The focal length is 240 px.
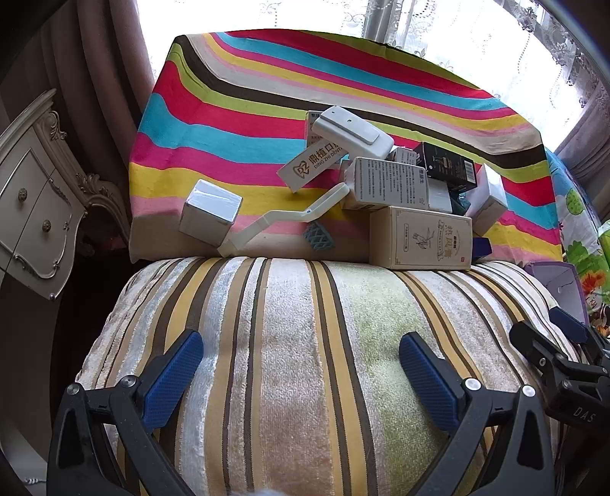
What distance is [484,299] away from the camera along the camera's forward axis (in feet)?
0.442

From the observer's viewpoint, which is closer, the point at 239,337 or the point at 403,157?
the point at 239,337

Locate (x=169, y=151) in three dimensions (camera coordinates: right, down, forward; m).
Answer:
(-0.165, -0.139, 0.236)

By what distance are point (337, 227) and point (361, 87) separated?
46.9 centimetres

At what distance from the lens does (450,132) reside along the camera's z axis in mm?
410

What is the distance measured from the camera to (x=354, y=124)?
214 millimetres

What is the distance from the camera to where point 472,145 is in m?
0.404

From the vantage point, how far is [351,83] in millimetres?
446

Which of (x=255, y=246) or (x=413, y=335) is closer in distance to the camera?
(x=413, y=335)

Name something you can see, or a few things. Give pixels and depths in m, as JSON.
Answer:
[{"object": "rainbow-striped cloth", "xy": [236, 115], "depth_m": 0.314}, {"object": "white cube-shaped box", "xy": [210, 214], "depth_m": 0.173}, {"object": "beige printed carton", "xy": [419, 237], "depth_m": 0.177}, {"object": "striped plush cushion", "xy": [305, 324], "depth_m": 0.114}, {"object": "white plastic switch-like block", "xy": [353, 132], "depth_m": 0.208}, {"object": "long white angled plastic handle", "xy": [291, 216], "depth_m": 0.199}]

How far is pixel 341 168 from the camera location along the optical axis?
23.4 cm

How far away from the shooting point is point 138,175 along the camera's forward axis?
0.203 m

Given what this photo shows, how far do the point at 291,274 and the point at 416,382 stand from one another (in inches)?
3.94

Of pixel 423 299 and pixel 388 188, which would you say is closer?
pixel 423 299

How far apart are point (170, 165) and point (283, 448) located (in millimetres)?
279

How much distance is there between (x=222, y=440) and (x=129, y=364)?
0.230 feet

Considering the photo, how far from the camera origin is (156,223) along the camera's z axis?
19.9 cm

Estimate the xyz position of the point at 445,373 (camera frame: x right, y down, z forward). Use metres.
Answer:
(0.055, 0.042, 0.070)
